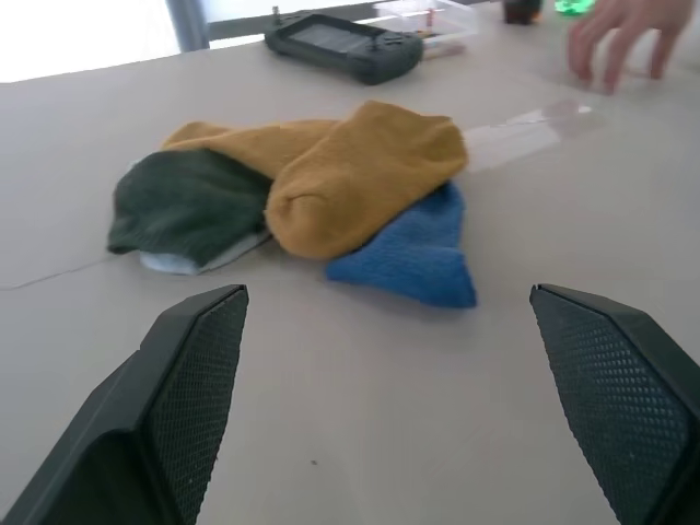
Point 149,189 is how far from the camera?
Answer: 26.4 centimetres.
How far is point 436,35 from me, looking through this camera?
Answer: 53.1 centimetres.
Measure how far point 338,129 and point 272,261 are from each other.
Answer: 10.7 centimetres.
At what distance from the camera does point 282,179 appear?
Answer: 26.8 centimetres.
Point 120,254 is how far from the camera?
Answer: 27.3 centimetres.
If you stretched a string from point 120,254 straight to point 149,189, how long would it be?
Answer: 4.6 centimetres.
